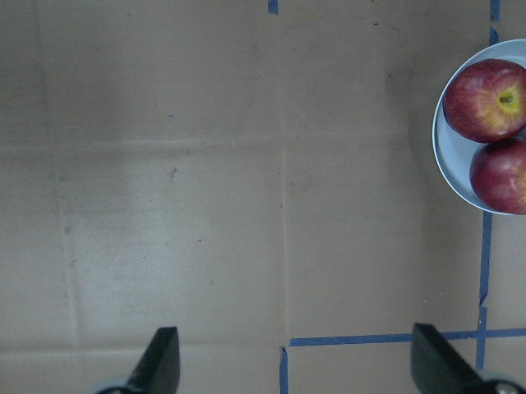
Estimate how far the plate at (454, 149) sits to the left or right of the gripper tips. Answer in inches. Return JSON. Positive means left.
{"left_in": -7.5}
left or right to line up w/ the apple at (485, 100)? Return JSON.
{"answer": "right"}
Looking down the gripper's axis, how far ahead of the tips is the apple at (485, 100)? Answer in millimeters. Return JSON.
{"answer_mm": 198}
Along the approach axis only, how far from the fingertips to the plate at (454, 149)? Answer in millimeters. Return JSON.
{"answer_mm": 258}
